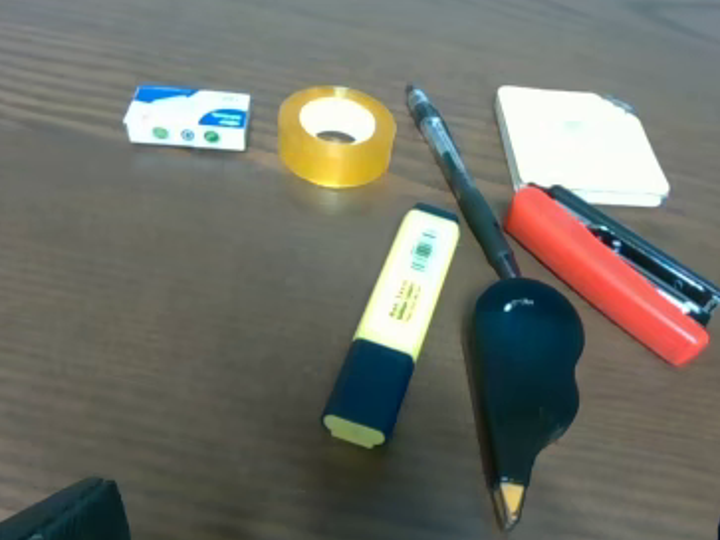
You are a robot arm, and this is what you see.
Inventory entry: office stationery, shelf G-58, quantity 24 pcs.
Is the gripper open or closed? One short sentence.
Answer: The gripper is open.
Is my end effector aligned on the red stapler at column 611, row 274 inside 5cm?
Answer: No
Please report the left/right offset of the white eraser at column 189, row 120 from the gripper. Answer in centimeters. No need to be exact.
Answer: 10cm to the left
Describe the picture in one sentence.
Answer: Several stationery items, including a roll of tape, a highlighter, a pen and a stapler, lie on a dark wooden table.
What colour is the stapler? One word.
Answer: Red
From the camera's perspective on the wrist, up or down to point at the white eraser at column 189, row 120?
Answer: Up
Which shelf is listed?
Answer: Shelf G-58
